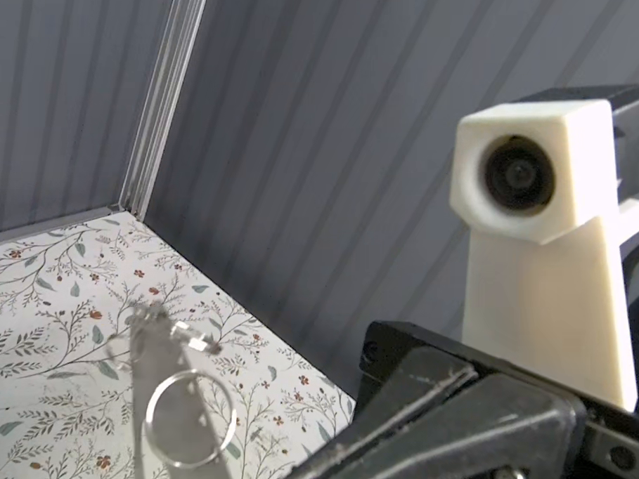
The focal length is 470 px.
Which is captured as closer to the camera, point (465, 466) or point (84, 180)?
point (465, 466)

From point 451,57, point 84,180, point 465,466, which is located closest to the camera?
point 465,466

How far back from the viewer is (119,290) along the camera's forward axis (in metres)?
0.65

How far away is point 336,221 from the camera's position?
72.2 cm

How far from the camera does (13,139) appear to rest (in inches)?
23.28

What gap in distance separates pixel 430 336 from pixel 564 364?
0.135 feet

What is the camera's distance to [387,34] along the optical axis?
0.64 metres

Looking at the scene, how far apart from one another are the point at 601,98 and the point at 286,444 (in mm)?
540

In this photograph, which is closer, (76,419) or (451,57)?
(76,419)

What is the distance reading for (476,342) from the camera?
0.547 feet

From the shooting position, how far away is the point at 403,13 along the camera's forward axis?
2.046 ft

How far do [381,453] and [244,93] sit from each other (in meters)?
0.69

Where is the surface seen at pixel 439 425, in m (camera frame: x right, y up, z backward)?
(0.030, -0.045, -0.126)

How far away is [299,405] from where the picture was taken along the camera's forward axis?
64.6 cm

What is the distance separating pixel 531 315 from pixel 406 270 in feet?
1.79

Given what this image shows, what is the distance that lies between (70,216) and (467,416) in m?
0.76

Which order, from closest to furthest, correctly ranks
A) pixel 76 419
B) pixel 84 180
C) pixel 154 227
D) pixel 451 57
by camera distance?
pixel 76 419 < pixel 451 57 < pixel 84 180 < pixel 154 227

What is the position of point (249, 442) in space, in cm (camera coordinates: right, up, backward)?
(-8.7, -22.9, -55.6)

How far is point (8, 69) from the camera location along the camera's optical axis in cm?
53.8

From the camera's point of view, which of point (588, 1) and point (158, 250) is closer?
point (588, 1)

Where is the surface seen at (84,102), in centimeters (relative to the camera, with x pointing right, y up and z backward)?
(-35.1, 19.0, -66.5)

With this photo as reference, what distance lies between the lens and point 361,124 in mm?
674

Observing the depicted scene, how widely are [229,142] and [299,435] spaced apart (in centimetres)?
43.6
